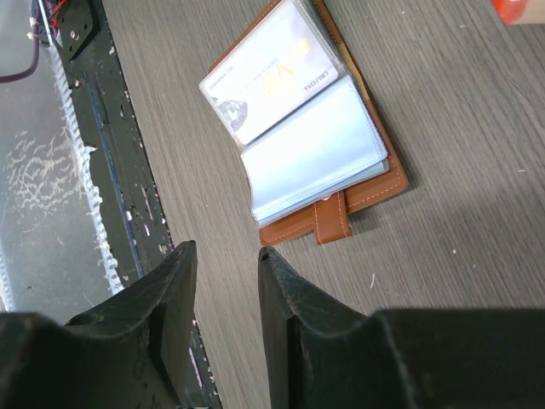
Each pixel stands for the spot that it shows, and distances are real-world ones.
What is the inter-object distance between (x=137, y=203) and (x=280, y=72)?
0.706 feet

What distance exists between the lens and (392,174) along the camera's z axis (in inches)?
8.30

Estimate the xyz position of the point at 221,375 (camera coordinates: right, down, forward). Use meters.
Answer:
(-0.045, 0.152, 0.322)

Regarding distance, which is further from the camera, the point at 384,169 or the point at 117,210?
the point at 117,210

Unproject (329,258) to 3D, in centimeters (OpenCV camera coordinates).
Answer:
(3.8, 3.7, 25.5)

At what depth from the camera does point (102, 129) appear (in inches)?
15.73

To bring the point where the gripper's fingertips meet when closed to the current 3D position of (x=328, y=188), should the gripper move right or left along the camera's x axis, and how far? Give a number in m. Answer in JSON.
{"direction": "right", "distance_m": 0.051}

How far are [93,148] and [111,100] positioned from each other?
64 mm

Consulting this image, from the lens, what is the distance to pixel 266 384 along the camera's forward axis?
29.4cm

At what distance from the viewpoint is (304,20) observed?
0.224 m

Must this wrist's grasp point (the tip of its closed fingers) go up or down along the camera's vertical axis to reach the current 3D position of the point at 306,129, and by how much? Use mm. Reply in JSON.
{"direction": "up", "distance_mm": 68}

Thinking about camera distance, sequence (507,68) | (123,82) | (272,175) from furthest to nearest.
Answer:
(123,82)
(272,175)
(507,68)

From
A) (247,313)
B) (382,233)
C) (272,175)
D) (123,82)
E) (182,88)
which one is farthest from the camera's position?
(123,82)

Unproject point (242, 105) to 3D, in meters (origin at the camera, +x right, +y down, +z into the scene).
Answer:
(-0.022, -0.070, 0.260)

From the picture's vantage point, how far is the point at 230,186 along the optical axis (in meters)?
0.301

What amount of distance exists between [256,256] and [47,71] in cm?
40.4

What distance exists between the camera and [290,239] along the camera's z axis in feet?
0.891

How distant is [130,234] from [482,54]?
33.6cm

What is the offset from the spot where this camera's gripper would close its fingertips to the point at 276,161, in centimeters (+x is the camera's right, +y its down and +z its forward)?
(2.1, -4.9, 10.8)

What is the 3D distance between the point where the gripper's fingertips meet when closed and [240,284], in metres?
0.161

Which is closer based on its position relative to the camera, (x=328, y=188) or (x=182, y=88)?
(x=328, y=188)

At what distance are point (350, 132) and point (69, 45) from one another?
379 mm

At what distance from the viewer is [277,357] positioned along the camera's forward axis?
0.277 ft

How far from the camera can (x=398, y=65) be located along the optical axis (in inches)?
8.70

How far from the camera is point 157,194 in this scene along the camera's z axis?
35.7 cm

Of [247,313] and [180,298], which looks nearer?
[180,298]

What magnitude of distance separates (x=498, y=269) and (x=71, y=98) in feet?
1.518
